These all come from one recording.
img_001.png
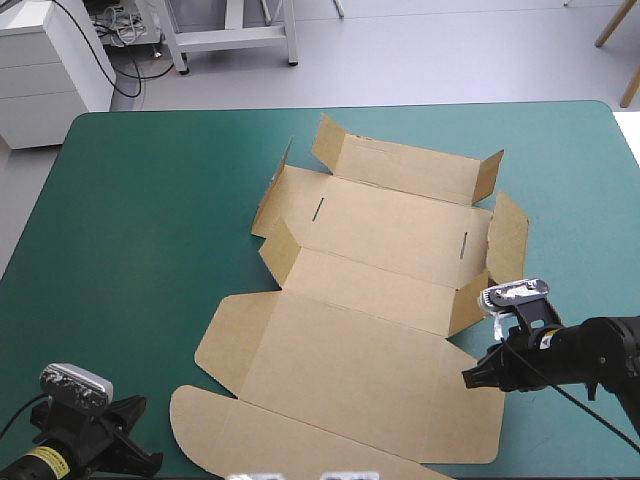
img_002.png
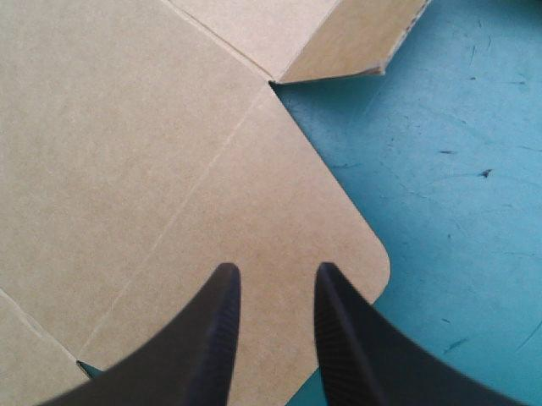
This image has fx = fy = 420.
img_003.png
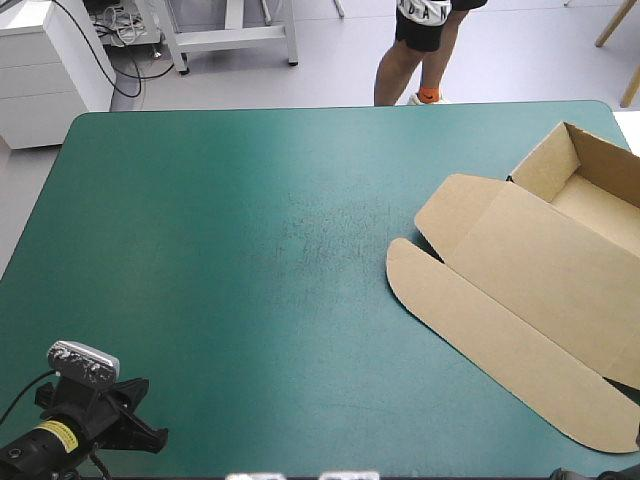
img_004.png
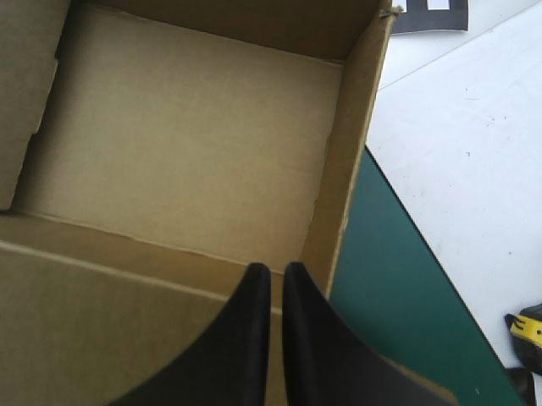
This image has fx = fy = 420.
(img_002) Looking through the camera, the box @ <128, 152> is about 211 mm away.
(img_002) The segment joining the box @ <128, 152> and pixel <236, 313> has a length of 126 mm.
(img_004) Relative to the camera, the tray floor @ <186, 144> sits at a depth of 308 mm.
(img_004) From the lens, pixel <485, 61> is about 387 mm away.
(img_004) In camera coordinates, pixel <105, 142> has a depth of 307 mm.
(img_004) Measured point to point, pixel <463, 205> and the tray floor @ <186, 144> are 248 mm apart.
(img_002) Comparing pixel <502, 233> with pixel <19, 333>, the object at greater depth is pixel <19, 333>.
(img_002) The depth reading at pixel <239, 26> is 200 mm.
